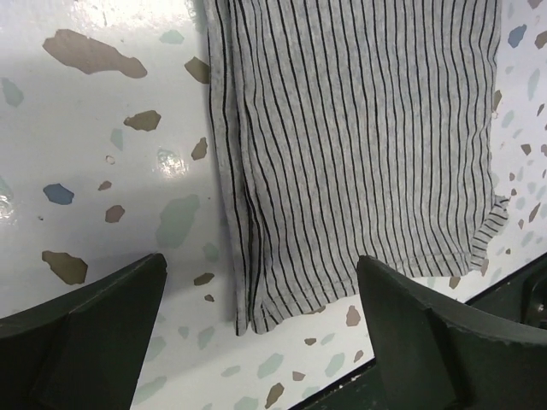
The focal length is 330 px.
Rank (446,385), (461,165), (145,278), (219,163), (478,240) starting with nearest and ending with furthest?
(446,385) < (145,278) < (219,163) < (461,165) < (478,240)

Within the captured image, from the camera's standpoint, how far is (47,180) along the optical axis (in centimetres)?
12.1

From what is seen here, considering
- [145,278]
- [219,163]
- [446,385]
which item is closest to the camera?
[446,385]

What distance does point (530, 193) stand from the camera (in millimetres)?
296

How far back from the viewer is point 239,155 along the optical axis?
151mm

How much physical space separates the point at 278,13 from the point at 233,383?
0.20 m

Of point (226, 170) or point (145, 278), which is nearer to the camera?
point (145, 278)

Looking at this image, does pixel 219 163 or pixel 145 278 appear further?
pixel 219 163

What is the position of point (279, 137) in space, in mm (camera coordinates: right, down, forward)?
(0, -33, 158)

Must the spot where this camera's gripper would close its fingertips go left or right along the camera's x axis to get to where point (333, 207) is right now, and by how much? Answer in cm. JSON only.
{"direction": "right", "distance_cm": 3.9}

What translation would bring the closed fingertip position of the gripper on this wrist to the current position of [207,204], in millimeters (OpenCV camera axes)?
(-25, -26, 6)

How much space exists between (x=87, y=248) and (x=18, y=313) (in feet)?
0.19

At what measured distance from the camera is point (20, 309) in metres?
0.13

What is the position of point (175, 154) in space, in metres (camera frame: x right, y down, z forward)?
(-0.043, -0.023, 0.140)

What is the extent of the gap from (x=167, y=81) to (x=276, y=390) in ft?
0.65

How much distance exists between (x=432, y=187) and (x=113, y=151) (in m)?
0.18

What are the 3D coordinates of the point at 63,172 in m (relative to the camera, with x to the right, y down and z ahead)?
(-0.080, -0.013, 0.122)

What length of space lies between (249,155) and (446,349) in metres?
0.11

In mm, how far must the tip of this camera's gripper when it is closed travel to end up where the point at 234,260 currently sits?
21

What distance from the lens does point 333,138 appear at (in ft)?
0.57

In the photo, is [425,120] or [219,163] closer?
[219,163]

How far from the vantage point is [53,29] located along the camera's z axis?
10.8 centimetres

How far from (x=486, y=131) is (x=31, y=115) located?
23.7 centimetres

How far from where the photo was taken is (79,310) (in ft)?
0.27

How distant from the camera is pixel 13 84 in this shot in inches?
4.24

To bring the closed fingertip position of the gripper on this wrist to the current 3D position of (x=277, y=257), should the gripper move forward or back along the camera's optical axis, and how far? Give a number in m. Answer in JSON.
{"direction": "forward", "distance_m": 0.029}

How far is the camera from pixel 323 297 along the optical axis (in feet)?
0.66
